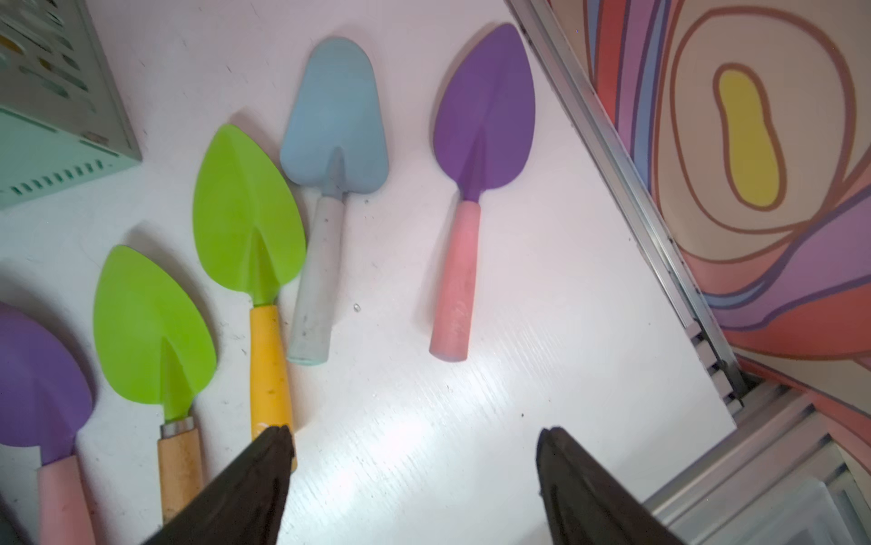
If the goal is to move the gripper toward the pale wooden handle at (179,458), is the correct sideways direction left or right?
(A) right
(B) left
(B) left
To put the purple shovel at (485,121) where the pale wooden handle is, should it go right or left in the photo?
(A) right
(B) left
(B) left
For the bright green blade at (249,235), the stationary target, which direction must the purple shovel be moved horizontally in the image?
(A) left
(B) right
(A) left
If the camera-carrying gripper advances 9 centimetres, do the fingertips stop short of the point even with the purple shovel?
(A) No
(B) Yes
(B) Yes
